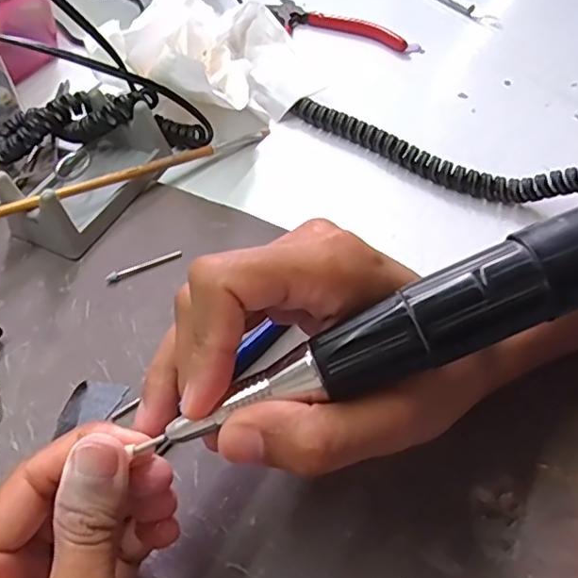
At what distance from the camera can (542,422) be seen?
262 millimetres

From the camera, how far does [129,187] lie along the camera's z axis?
0.354m

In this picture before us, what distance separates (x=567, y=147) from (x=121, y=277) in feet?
0.938

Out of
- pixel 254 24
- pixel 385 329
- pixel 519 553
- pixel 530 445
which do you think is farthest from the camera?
pixel 254 24

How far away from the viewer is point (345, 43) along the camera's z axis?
450 millimetres

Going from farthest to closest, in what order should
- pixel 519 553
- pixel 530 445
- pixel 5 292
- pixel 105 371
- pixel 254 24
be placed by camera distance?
pixel 254 24 > pixel 5 292 > pixel 105 371 > pixel 530 445 > pixel 519 553

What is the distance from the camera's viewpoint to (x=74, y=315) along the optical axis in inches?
12.27

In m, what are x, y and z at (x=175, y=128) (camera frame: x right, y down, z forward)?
(-0.074, -0.105, 0.384)

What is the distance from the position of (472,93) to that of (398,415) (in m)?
0.289

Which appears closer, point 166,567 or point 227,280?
point 227,280

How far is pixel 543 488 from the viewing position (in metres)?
0.246

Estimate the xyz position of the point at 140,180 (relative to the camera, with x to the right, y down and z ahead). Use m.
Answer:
(-0.091, -0.067, 0.363)

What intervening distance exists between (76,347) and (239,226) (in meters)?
0.108

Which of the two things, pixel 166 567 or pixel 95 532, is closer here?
pixel 95 532

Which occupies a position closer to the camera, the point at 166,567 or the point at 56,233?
the point at 166,567

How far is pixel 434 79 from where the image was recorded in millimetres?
416

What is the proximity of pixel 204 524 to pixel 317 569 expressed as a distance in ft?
0.156

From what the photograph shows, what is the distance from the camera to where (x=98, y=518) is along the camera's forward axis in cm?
18.1

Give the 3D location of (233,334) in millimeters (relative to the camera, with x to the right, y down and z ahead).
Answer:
(-17, 13, 180)

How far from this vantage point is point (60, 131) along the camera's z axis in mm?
377

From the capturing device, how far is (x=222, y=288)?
0.578 ft

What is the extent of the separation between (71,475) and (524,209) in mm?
269

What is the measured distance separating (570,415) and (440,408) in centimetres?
9.4
